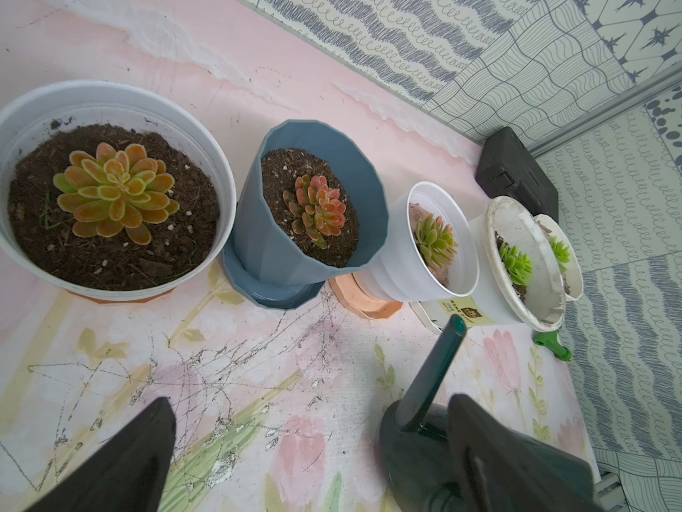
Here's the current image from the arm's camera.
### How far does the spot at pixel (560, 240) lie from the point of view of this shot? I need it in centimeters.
55.6 cm

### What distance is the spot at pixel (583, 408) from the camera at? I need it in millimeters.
735 mm

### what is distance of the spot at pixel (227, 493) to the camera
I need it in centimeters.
24.6 cm

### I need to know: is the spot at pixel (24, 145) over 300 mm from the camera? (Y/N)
N

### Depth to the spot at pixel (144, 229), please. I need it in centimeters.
17.5 cm

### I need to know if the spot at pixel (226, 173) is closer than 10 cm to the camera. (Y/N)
N

